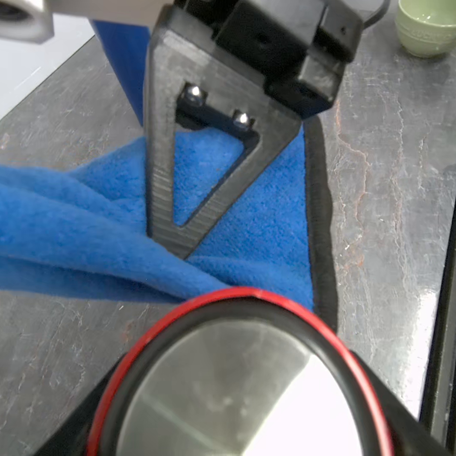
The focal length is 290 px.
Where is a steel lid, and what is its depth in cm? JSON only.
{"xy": [229, 387], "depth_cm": 6.2}
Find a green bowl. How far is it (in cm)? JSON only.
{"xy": [440, 16], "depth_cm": 45.2}
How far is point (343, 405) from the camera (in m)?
0.06
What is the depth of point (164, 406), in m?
0.06
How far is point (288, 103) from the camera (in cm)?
11.7
